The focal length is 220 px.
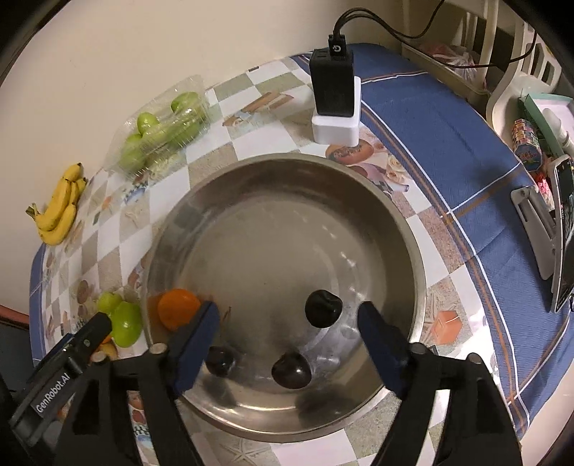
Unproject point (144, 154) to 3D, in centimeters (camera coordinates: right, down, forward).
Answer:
(-20.4, -13.2, 24.8)

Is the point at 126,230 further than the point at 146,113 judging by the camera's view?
No

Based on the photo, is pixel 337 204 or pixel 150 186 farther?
pixel 150 186

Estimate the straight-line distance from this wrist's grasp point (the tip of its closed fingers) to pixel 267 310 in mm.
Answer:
54

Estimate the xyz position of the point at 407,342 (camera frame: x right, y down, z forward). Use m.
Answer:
(0.049, 0.039, 0.073)

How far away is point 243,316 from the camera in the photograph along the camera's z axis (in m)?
0.180

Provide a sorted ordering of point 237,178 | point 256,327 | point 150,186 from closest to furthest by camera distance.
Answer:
point 256,327 < point 237,178 < point 150,186

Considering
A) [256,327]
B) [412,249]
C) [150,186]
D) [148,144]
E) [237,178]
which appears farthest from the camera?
[150,186]

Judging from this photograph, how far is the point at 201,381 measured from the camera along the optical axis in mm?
156

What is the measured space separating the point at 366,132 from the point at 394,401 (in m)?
0.270

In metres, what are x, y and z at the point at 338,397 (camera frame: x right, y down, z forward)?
(0.039, 0.112, 0.132)

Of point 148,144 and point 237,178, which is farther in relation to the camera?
point 148,144

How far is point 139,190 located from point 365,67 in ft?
1.363

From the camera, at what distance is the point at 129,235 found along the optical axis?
0.801ft

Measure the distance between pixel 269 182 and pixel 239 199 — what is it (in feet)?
0.111

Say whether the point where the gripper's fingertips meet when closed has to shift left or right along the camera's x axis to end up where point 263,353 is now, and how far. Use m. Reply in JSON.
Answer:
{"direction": "left", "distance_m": 0.020}

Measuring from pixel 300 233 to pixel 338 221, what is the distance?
0.035 metres

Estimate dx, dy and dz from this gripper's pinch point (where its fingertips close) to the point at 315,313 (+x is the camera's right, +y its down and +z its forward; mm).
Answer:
(20, 11, 21)

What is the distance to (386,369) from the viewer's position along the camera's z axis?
0.071 m

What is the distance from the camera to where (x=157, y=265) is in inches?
7.34

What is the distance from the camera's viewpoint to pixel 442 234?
0.161 m

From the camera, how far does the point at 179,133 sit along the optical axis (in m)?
0.244

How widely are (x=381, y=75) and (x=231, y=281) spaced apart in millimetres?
372

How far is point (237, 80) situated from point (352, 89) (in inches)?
10.45

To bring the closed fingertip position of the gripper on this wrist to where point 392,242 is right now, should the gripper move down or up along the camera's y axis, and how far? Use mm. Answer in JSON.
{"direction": "up", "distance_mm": 39}

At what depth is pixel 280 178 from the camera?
0.644 feet

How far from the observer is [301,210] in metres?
0.197
